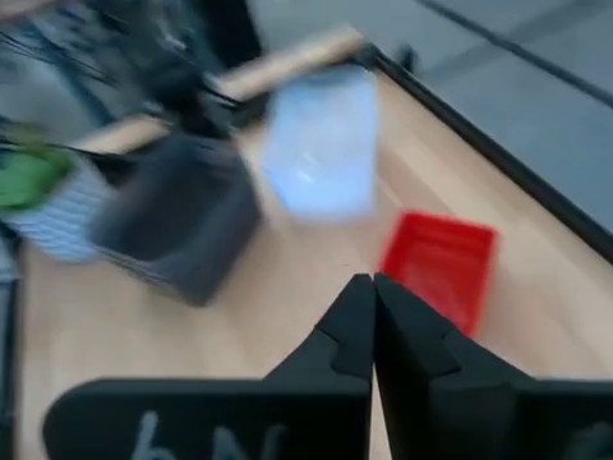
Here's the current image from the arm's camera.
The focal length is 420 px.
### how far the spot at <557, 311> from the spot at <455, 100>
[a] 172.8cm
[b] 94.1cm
a

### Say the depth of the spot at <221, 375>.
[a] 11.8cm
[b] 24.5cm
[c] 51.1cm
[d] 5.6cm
c

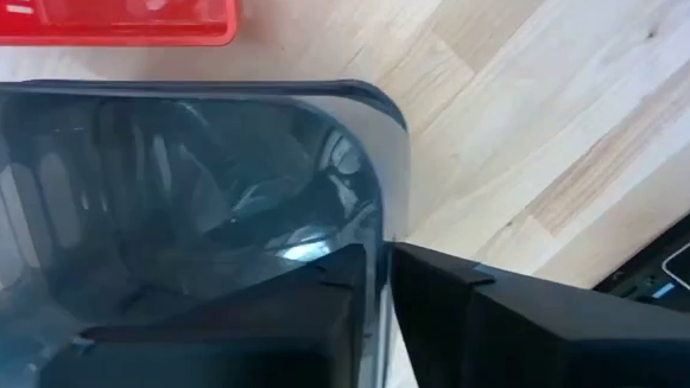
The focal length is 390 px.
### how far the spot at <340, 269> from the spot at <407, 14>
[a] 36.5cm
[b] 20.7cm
b

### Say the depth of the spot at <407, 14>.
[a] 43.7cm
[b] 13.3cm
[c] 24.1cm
c

